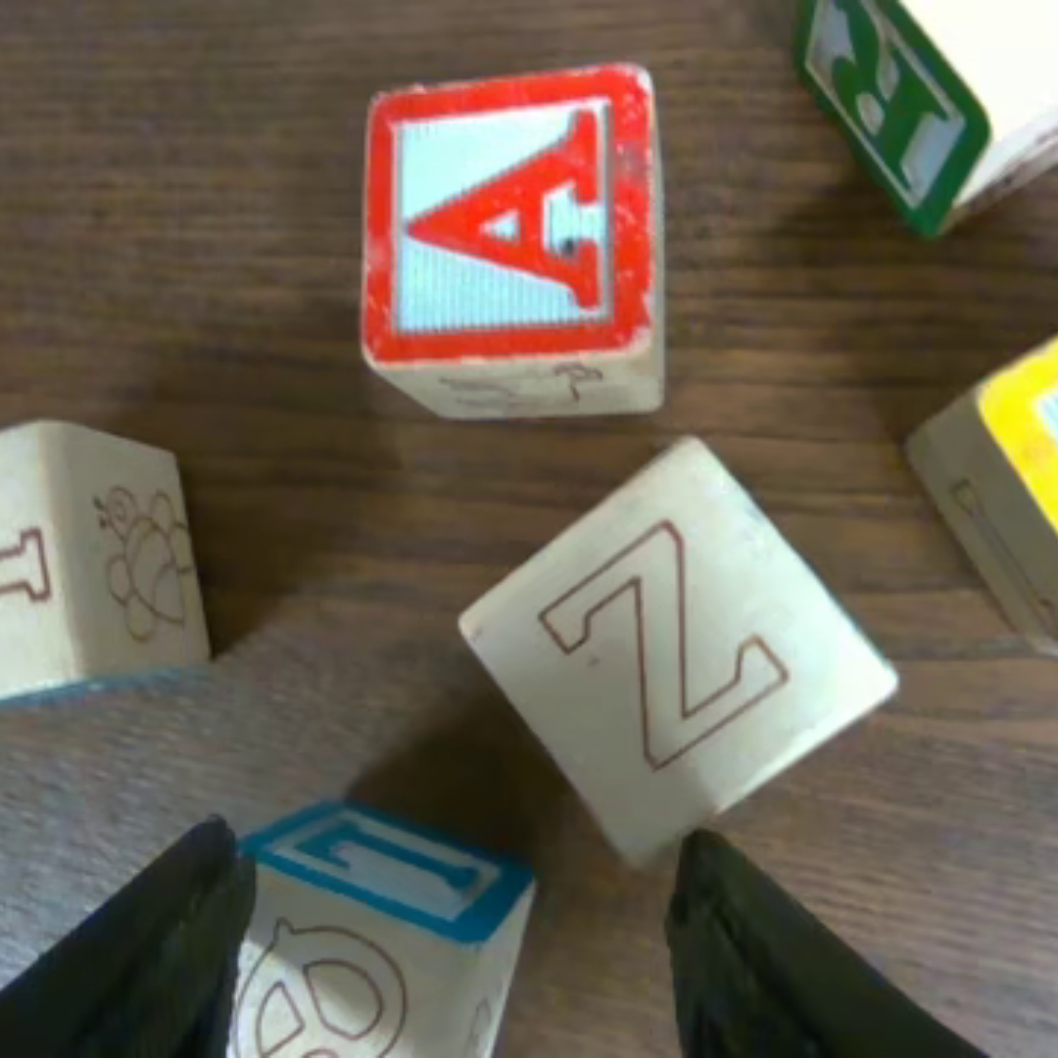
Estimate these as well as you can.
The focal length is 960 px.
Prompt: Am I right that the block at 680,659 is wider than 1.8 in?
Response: No

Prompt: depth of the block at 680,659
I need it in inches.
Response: Roughly 3.5 in

